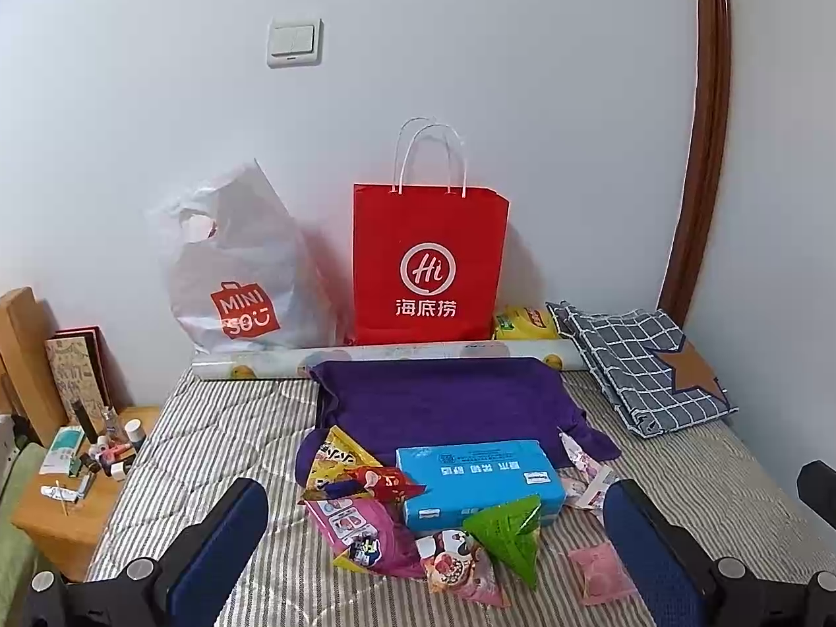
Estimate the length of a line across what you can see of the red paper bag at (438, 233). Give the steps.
Real span ≈ 22.6 cm
Edge pixels: (353, 232), (504, 235)
Span in the image = √((504 − 353)² + (235 − 232)²) = 151 px
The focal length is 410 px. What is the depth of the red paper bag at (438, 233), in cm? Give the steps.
Depth = focal length × real span / span in the image = 410 × 22.6 / 151 = 61.4 cm
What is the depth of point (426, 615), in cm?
30.1
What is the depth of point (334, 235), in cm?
66.0
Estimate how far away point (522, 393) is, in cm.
59.6
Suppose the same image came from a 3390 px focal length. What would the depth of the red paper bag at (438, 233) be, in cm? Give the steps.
Depth = focal length × real span / span in the image = 3390 × 22.6 / 151 = 507.4 cm
